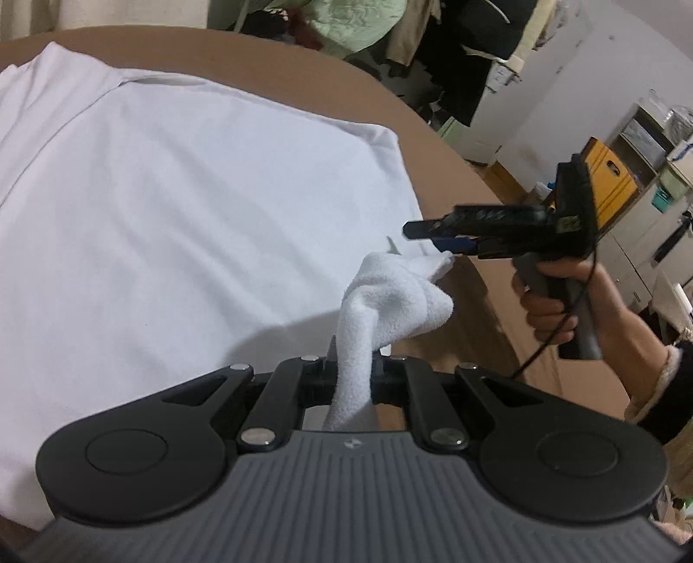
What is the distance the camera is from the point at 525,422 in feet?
0.205

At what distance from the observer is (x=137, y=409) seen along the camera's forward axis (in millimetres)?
64

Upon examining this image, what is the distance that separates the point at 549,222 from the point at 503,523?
0.272 metres

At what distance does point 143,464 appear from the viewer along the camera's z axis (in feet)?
0.157

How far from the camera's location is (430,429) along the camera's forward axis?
6.6 cm

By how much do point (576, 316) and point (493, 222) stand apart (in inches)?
5.00

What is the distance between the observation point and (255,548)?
36 mm

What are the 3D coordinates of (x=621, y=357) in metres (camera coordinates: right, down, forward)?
(0.280, 0.070, 0.237)

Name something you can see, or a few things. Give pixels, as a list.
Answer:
- green quilt (346, 21)
- yellow crate (611, 173)
- white garment (195, 195)

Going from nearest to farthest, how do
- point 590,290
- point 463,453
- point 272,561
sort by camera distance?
1. point 272,561
2. point 463,453
3. point 590,290

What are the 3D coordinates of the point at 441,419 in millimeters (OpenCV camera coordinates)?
(22, 31, 70)

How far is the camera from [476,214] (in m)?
0.254

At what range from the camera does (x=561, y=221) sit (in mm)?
242

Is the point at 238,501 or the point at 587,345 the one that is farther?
the point at 587,345

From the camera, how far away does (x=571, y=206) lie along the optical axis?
0.254 m

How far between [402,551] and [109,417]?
0.071 metres

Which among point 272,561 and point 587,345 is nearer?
point 272,561
